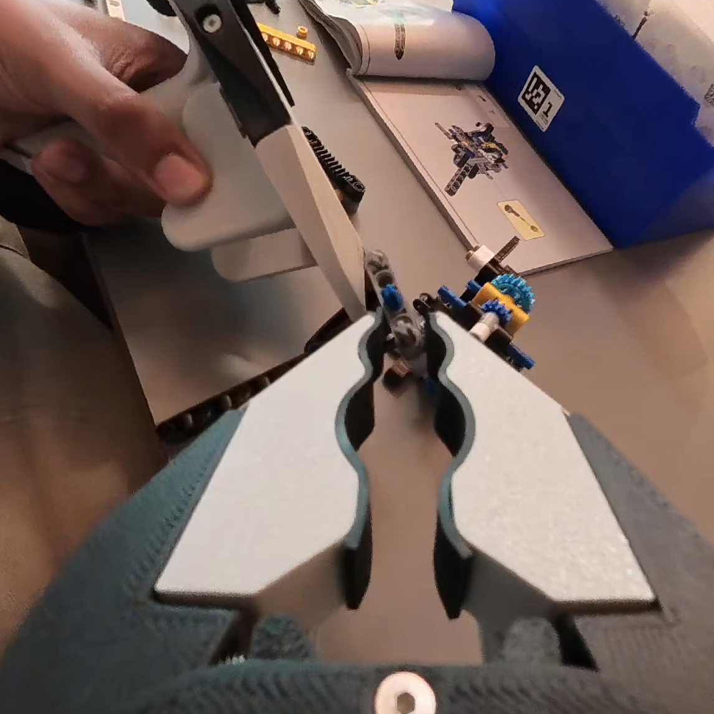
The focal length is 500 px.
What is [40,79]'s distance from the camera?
0.576 feet

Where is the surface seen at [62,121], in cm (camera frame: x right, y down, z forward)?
(-10.8, -8.8, 20.2)

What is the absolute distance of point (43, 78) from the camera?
0.575ft

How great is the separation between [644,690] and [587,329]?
282mm

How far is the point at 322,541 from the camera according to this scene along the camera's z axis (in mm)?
71

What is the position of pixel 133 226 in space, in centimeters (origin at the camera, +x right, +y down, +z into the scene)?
(-10.0, -6.0, 24.4)

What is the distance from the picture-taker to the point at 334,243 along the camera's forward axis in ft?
0.545

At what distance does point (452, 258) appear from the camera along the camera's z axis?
29.9cm

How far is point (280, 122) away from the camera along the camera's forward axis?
0.161m

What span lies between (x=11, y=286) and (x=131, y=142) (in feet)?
0.396

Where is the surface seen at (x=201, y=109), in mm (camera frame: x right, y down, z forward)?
(-52, -86, 182)

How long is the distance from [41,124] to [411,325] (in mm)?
161

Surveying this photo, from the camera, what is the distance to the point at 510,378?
3.96 inches

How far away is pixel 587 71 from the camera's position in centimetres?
33.5

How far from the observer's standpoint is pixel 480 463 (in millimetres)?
82
